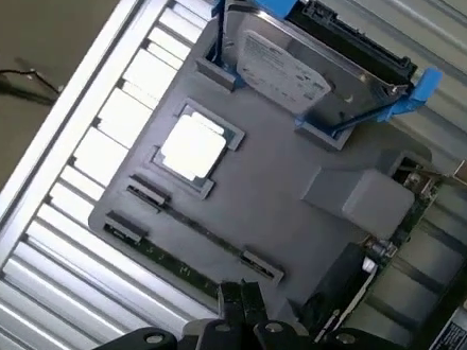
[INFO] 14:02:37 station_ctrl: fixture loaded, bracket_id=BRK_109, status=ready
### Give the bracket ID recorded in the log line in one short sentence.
The bracket ID is BRK_109.

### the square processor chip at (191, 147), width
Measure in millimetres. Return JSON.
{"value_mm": 43}

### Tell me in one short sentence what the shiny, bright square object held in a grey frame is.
It looks like a computer processor chip.

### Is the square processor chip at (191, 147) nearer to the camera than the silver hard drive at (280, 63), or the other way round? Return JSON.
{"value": "silver hard drive"}

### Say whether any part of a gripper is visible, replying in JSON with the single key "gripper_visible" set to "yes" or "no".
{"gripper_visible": "yes"}

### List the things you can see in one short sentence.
I can see a hard drive in a blue bracket, a shiny square chip, thin circuit-board sticks, a grey tray, a ridged metal surface and a black gripper.

